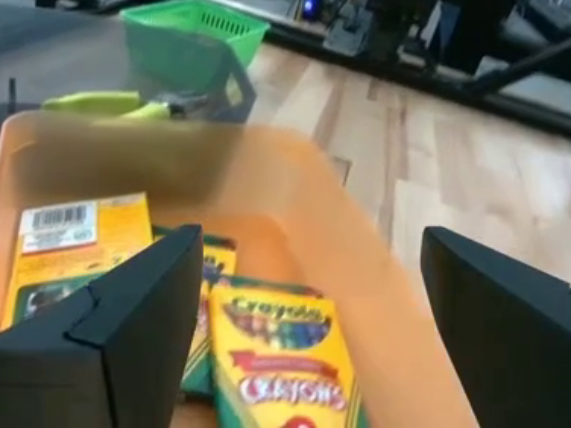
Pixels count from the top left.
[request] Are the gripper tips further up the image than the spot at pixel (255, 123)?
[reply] no
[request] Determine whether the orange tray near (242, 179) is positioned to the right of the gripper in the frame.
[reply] no
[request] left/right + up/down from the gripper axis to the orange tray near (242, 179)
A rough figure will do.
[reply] 0.03 m to the left / 0.08 m down
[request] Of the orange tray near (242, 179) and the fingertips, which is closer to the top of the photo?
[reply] the orange tray near (242, 179)
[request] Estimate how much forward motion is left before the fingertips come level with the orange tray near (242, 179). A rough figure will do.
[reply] about 0.24 m
